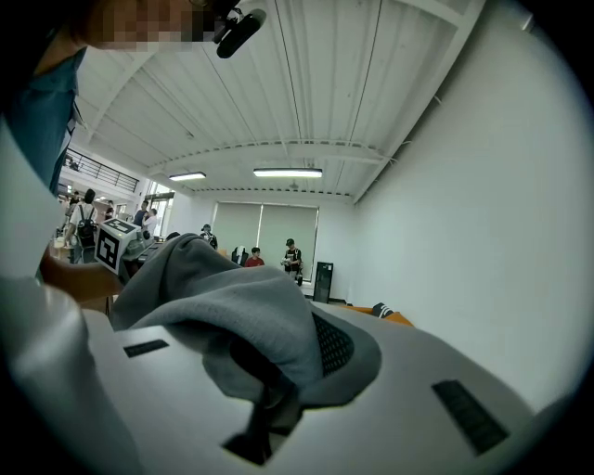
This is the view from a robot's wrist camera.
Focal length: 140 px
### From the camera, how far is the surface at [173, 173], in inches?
Around 114 in.

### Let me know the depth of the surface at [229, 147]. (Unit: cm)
Maybe 211 cm.

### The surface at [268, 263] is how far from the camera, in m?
Depth: 4.04 m.

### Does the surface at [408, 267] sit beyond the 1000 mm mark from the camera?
yep

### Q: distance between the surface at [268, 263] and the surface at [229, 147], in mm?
Roughly 3097 mm in a straight line.

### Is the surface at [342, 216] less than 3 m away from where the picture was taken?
nope

